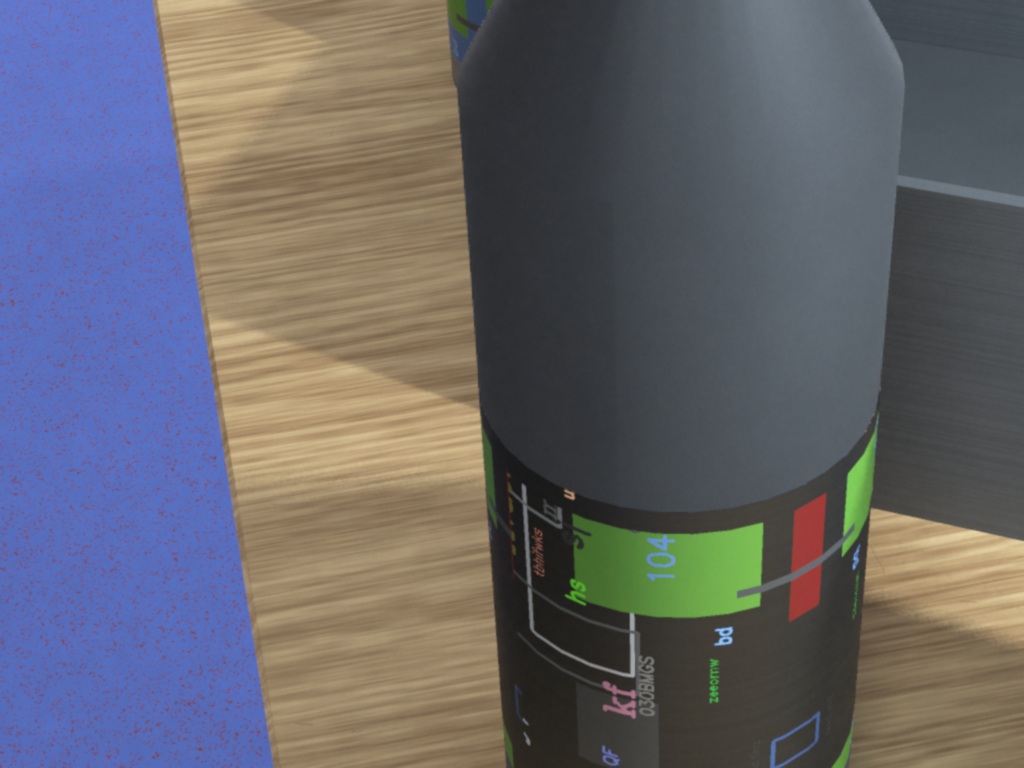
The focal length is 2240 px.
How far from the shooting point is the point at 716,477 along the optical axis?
454 mm

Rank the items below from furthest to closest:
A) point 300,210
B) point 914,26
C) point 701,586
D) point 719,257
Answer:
1. point 914,26
2. point 300,210
3. point 701,586
4. point 719,257

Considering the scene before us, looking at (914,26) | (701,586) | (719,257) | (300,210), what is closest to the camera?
(719,257)

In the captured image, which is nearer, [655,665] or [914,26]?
[655,665]

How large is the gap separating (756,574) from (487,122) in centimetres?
11.7

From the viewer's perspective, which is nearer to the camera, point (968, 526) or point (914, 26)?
point (968, 526)

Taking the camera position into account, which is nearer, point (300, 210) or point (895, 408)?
point (895, 408)

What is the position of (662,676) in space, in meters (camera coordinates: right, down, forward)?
(0.033, 0.064, 0.493)

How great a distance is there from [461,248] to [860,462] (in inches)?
12.91

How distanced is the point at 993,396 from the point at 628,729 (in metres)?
0.185

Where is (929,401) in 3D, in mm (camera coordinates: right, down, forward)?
(120, 5, 645)

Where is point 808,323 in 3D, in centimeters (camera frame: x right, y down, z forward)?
(5.8, -1.2, 43.5)

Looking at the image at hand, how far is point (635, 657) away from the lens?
49.0 centimetres

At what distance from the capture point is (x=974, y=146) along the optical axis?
81.5 centimetres

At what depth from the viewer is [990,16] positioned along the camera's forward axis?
0.851 meters

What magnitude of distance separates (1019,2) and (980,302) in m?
0.264

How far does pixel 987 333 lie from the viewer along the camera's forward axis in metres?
0.622

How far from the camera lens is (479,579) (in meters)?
0.664

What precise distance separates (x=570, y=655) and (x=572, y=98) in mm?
144

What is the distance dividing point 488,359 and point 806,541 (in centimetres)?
7.8

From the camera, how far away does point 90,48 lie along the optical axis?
2.287 m

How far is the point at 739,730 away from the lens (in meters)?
0.506

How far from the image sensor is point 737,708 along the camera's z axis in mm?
501
